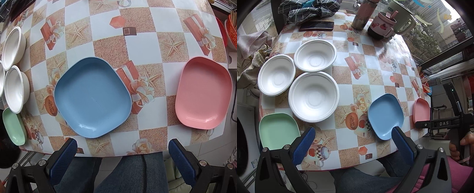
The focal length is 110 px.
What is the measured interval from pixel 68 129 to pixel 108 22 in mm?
258

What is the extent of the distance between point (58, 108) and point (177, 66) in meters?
0.26

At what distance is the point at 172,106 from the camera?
0.21 m

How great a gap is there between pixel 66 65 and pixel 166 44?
21.2 cm

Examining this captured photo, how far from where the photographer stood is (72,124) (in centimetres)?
21.7

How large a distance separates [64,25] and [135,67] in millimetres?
193

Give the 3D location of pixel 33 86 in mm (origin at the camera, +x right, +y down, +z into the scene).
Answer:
(-227, -33, 234)

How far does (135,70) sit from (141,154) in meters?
0.20

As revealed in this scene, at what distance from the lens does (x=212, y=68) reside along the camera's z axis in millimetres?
166

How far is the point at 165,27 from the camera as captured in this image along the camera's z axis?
18.0cm

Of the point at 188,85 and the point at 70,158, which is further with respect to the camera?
the point at 188,85

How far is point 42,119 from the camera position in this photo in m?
0.25

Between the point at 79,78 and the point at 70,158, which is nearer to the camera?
the point at 70,158

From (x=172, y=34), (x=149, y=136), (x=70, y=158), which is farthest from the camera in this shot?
(x=149, y=136)

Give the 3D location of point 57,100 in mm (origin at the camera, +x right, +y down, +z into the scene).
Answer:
(-129, 6, 207)

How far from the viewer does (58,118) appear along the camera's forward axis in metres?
0.24

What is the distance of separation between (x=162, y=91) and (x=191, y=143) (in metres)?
0.15

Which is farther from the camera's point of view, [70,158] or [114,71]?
[114,71]

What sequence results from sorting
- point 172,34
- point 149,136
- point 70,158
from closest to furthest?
point 70,158 → point 172,34 → point 149,136

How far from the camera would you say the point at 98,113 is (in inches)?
8.84

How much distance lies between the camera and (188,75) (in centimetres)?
18.9

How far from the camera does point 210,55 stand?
0.555 feet

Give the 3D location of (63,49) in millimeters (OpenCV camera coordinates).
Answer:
(-122, -107, 210)
